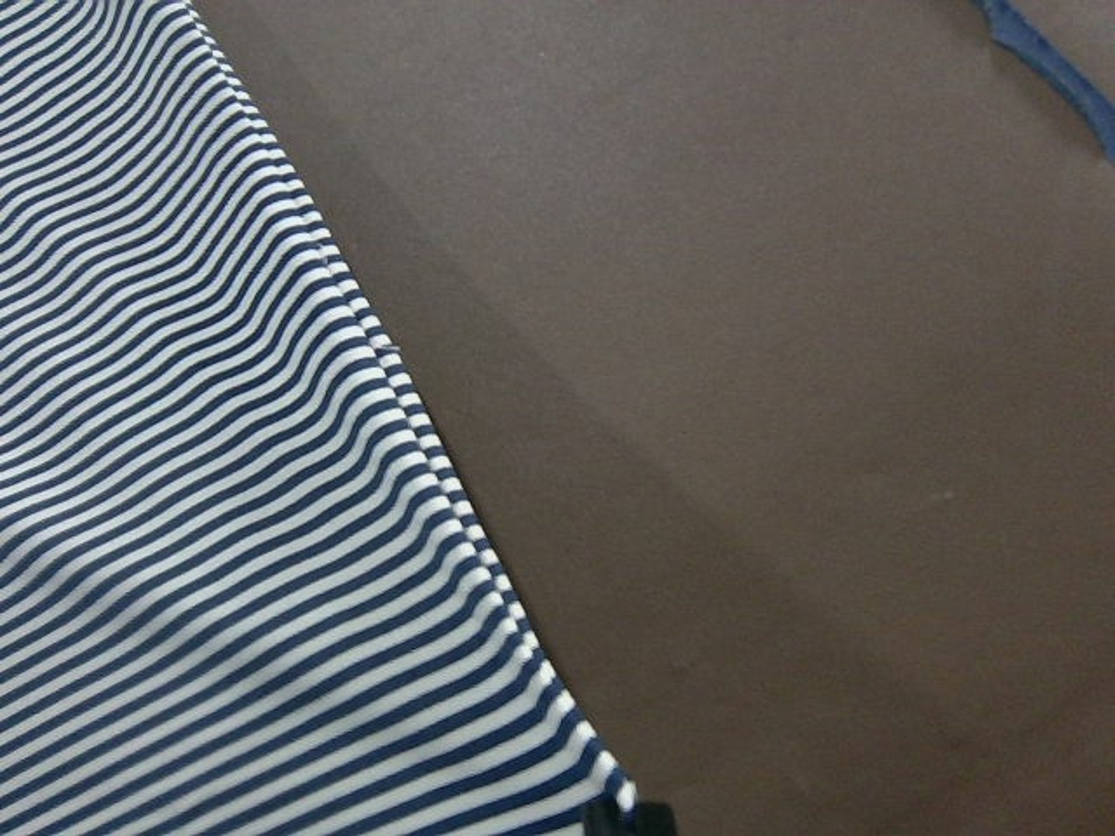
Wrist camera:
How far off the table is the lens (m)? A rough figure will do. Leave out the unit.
0.21
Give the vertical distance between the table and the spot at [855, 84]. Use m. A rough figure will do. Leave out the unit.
0.00
